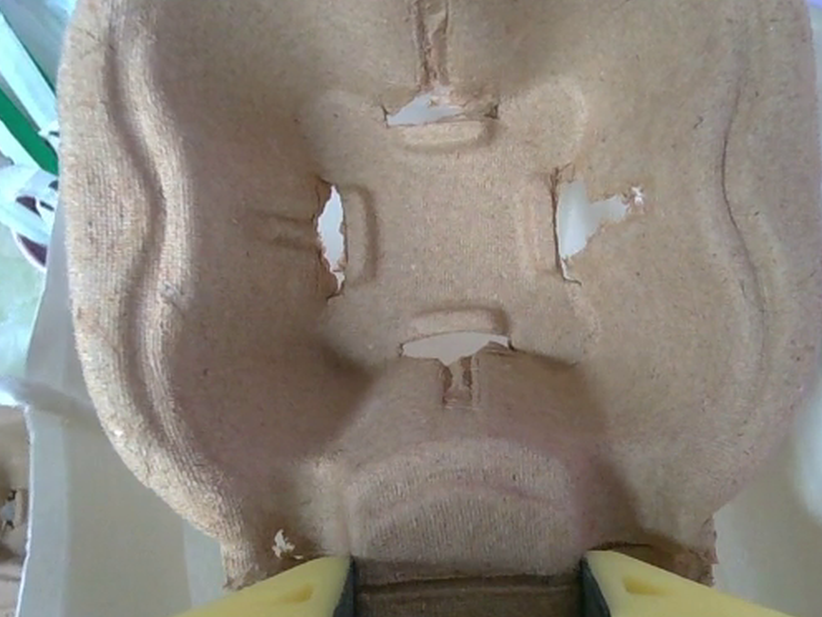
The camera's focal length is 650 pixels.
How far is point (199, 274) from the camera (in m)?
0.092
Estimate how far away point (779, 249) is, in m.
0.090
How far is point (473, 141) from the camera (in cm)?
11.9
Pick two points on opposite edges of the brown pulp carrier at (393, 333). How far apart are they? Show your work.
Physical size ≈ 10.2 cm
Edges: (75, 333), (819, 333)
Size in pixels = 819 - 75 = 744 px
